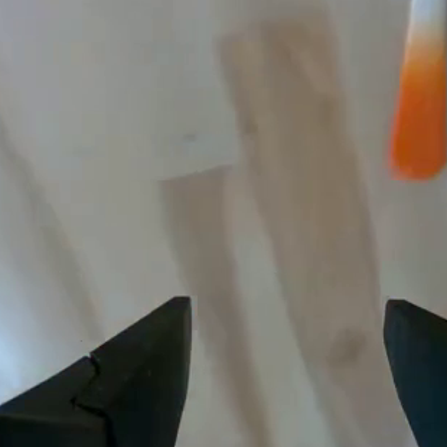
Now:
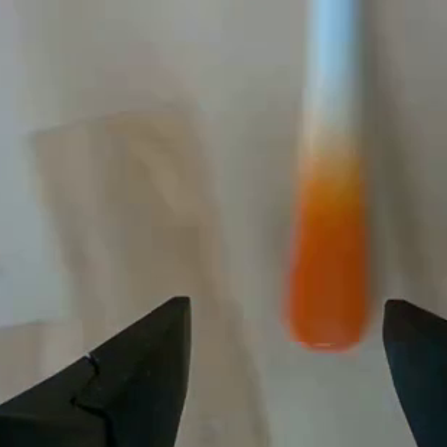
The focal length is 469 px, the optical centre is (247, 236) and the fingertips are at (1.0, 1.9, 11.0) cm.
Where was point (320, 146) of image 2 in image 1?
[416, 39]
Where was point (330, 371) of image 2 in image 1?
[421, 193]
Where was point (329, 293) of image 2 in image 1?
[421, 139]
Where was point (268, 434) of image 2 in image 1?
[375, 241]
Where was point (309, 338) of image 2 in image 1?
[406, 170]
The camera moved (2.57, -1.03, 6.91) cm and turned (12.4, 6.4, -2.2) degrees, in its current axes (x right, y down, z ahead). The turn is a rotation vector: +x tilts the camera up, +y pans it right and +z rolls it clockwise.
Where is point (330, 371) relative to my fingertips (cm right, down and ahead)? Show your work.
In image 1: (421, 193)
Lens distortion: small
With the camera's turn undone = (421, 193) rotated by (-12.4, -6.4, 2.2) degrees = (364, 300)
Parallax in y = 300 - 371 = -71 px
Pixels from centre = 300 - 236 = 64 px
Depth = (focal length * move down - pixels from centre * move ahead) / parallax = (469 * (-1.03) - 64 * 6.91) / (-71) = (-483.07 - 442.24) / (-71) = -925.31 / (-71) = 13.0 cm
Right of the camera = (x - centre x) * depth / focal length = (330 - 247) * 13.0 / 469 = 2.3 cm
Down from the camera = (y - centre y) * depth / focal length = (371 - 236) * 13.0 / 469 = 3.7 cm
Offset = (right, down, depth) - fingertips = (2.3, 3.7, 13.0) - (1.0, 1.9, 11.0) = (1.3, 1.8, 2.0) cm
Would closing now pinch that exact spot? no
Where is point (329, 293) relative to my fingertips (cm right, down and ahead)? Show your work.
In image 1: (421, 139)
Lens distortion: small
With the camera's turn undone = (421, 139) rotated by (-12.4, -6.4, 2.2) degrees = (362, 249)
Parallax in y = 249 - 293 = -44 px
Pixels from centre = 249 - 236 = 13 px
Depth = (focal length * move down - pixels from centre * move ahead) / parallax = (469 * (-1.03) - 13 * 6.91) / (-44) = (-483.07 - 89.83) / (-44) = -572.9 / (-44) = 13.0 cm
Right of the camera = (x - centre x) * depth / focal length = (329 - 247) * 13.0 / 469 = 2.3 cm
Down from the camera = (y - centre y) * depth / focal length = (293 - 236) * 13.0 / 469 = 1.6 cm
Offset = (right, down, depth) - fingertips = (2.3, 1.6, 13.0) - (1.0, 1.9, 11.0) = (1.3, -0.3, 2.0) cm
Would closing now pinch that exact spot? no
